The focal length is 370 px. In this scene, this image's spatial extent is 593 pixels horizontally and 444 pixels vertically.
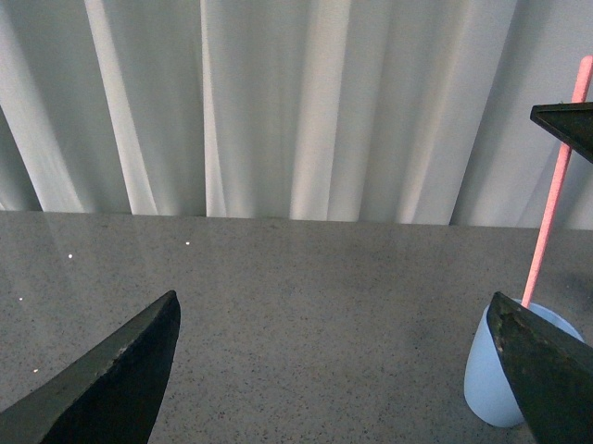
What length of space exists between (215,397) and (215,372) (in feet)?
0.096

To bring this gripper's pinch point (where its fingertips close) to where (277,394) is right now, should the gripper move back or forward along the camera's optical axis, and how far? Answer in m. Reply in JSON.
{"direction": "forward", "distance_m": 0.264}

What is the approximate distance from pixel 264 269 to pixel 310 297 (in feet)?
0.283

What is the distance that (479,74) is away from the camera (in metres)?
0.503

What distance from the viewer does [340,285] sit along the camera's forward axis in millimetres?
509

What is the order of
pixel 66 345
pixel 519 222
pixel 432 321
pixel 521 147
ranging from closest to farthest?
pixel 66 345 → pixel 432 321 → pixel 521 147 → pixel 519 222

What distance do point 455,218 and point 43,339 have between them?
0.647 metres

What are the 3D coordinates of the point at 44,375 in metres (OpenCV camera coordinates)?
(-0.258, 0.152, 0.375)

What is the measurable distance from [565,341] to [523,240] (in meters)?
0.631

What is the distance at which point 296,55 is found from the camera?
524mm

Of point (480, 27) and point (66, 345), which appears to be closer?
point (66, 345)

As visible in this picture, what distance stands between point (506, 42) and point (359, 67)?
0.674 feet

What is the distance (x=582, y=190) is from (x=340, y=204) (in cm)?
42.2

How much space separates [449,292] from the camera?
0.502 metres

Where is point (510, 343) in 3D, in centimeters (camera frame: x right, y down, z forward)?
(5.3, 2.9, 9.0)

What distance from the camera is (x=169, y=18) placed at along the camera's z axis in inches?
19.51

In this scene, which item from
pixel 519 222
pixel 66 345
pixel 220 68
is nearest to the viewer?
pixel 66 345

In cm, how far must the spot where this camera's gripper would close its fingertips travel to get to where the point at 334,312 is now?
37.5

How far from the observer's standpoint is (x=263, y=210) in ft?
2.204

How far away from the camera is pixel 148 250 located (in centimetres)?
56.5

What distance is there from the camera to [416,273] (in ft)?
1.758

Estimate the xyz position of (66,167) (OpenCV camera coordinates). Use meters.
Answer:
(-0.372, -0.096, 0.592)

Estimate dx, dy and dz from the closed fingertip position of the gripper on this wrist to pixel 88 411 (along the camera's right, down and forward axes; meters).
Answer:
(-0.044, 0.010, -0.039)

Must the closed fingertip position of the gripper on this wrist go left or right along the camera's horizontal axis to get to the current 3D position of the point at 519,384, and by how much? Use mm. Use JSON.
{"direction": "right", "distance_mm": 44}

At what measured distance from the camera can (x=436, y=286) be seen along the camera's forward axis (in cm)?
51.3

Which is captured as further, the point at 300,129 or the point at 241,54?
the point at 300,129
